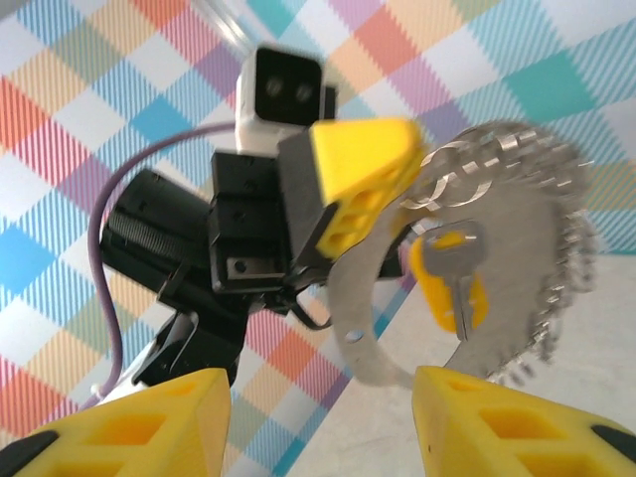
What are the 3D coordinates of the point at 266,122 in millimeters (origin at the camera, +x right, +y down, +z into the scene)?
(-25, -62, 207)

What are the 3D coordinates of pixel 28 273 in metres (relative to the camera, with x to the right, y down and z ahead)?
(-0.487, 0.058, 0.660)

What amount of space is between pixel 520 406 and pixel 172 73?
2.772 ft

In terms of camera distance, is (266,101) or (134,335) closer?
(266,101)

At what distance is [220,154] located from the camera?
19.0 cm

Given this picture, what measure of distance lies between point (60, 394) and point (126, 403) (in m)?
0.766

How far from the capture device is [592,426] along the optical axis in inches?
2.45

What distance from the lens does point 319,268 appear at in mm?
174

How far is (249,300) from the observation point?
0.258 meters

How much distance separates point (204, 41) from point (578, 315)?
840mm

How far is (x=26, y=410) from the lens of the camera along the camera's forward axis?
0.655m

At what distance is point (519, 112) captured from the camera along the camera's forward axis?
0.553 meters

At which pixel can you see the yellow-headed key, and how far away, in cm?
[452, 283], 15.2 cm

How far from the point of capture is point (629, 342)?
50.9cm

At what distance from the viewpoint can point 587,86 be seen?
469mm

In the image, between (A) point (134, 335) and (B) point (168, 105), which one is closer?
(A) point (134, 335)

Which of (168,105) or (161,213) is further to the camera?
(168,105)

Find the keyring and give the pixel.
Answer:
(527,248)

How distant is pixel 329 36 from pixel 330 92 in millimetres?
510
